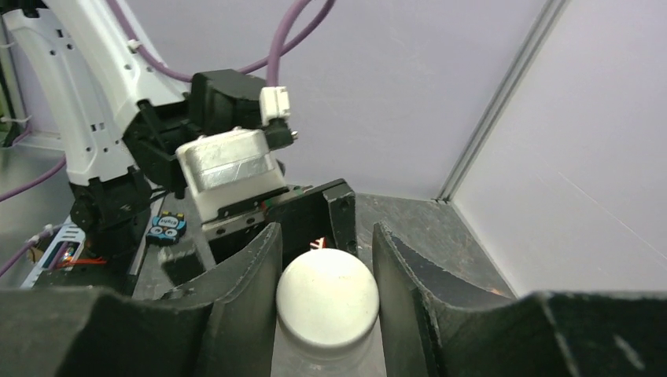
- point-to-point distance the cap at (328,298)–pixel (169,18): 26.7 inches
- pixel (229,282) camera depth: 3.2 inches
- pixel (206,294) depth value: 2.9 inches
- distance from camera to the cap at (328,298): 4.8 inches
